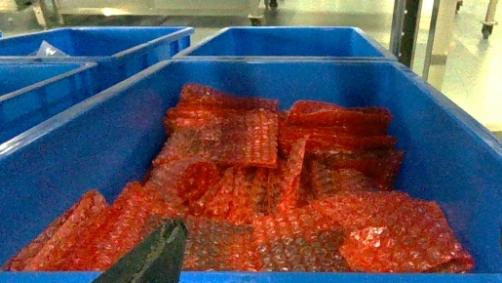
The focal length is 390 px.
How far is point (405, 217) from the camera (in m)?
0.309
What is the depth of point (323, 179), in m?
0.443
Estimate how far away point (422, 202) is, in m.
0.349
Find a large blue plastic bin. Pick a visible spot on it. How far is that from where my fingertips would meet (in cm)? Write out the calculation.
Where the fingertips would meet: at (340, 235), depth ≈ 10.1 cm
Large blue plastic bin: at (244, 41), depth ≈ 98.4 cm
Ahead = object depth - fingertip depth = 98.4 - 10.1 = 88.3 cm
Right of the fingertips ≈ -16.4 cm
Down from the fingertips ≈ -28.8 cm
Straight-line distance = sqrt(ahead^2 + right^2 + down^2) = sqrt(88.3^2 + (-16.4)^2 + (-28.8)^2) = 94.3 cm
